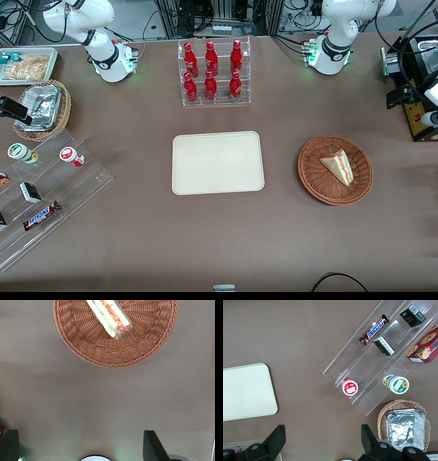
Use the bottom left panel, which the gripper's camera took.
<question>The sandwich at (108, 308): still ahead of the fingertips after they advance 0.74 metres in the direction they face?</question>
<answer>no</answer>
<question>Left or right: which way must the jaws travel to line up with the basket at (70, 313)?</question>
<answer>left</answer>
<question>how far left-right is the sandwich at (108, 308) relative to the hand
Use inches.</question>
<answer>1.4 inches to the right</answer>
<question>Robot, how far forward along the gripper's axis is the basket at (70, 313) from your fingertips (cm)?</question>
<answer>40.2 centimetres</answer>
